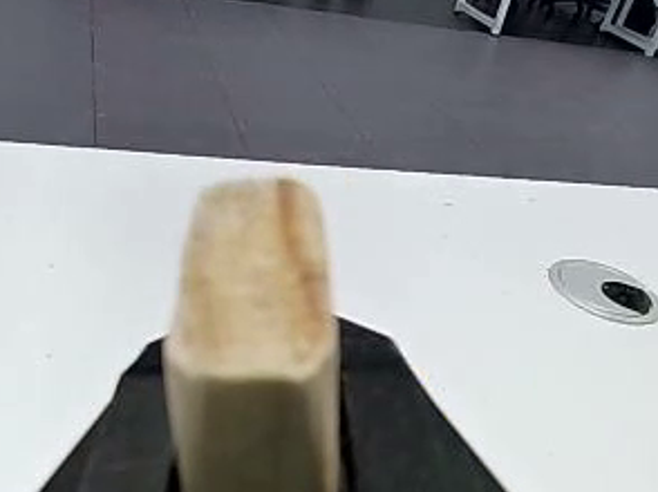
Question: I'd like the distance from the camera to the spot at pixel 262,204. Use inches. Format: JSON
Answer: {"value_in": 2.9}

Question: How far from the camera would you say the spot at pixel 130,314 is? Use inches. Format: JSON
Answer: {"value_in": 11.6}

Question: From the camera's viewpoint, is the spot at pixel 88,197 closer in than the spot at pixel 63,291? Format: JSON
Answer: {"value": false}

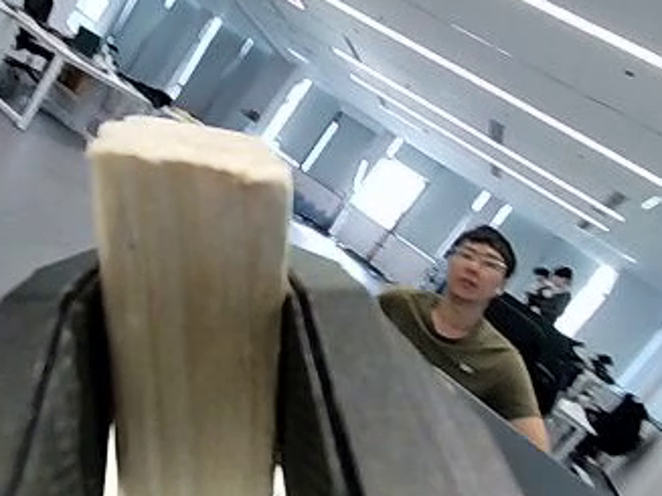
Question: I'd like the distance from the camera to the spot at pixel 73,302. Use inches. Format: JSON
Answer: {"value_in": 2.8}

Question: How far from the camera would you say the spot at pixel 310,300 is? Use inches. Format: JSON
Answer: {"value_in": 3.0}

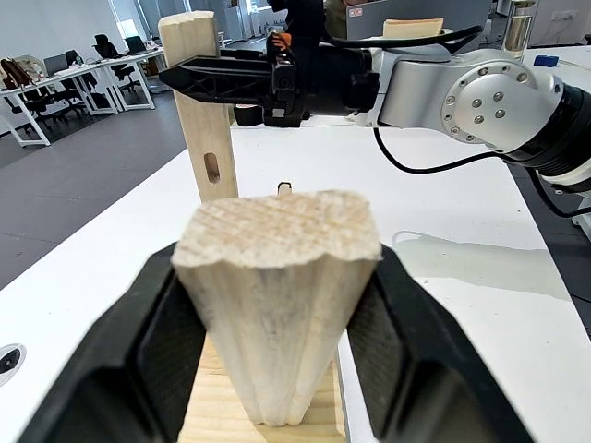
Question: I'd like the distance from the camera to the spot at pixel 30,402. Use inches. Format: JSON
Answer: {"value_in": 10.8}

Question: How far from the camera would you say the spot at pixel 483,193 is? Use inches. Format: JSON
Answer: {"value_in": 16.6}

